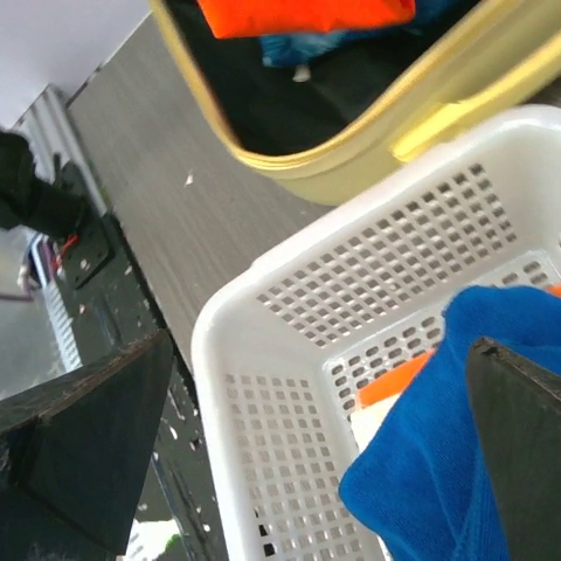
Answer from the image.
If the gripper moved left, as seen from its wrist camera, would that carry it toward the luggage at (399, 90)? no
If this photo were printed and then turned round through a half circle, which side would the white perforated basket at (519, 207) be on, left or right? left
